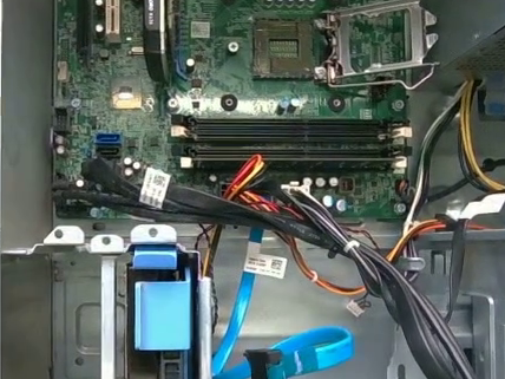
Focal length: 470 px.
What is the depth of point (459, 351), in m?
0.23
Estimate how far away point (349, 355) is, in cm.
19.9
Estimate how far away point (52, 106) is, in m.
0.32
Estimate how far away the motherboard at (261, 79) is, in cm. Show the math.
Real span ≈ 23.5 cm
Edge pixels: (55, 74), (405, 83)
Apparent span = sqrt((405 - 55)^2 + (83 - 74)^2) = 350 px
Depth = focal length * real span / apparent span = 470 * 23.5 / 350 = 31.6 cm
